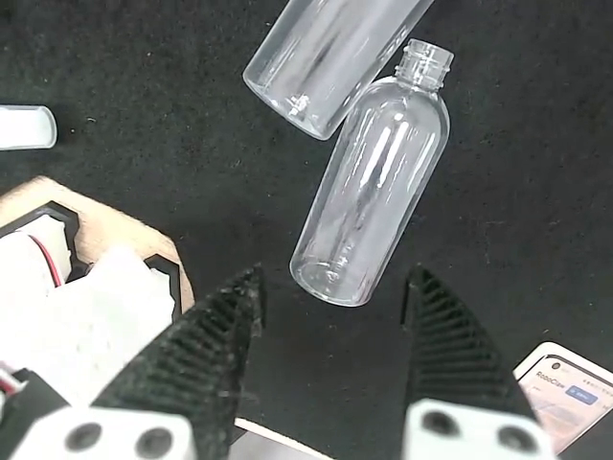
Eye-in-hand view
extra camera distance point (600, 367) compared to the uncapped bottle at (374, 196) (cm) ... 8.3
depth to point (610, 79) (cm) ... 19.5
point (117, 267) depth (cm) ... 19.7
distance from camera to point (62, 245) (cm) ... 20.7
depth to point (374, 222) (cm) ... 18.1
